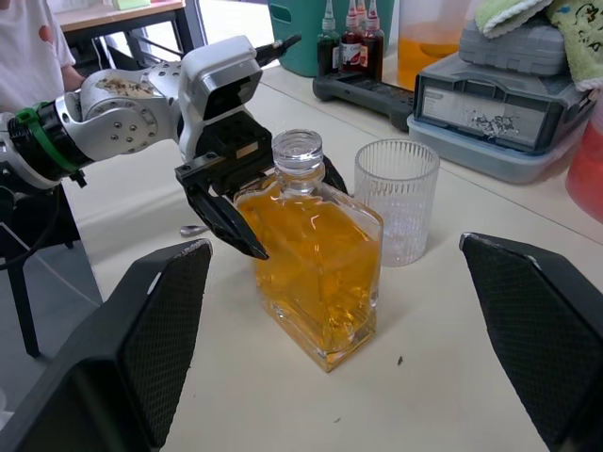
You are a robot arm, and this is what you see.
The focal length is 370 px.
Q1. How long would a straight line from point x=310, y=325 to point x=510, y=75 be?
A: 0.369 m
B: 0.590 m
A1. A

Q2. Point x=310, y=325 or point x=19, y=94: which one is farther away from the camera?
A: point x=19, y=94
B: point x=310, y=325
A2. A

Q3. Between point x=352, y=429 and point x=506, y=33, what's closest to the camera?
A: point x=506, y=33
B: point x=352, y=429
A3. B

Q4. Is the gap between the camera and point x=510, y=75 smaller than 0.2 m?
A: Yes
B: No
A4. B

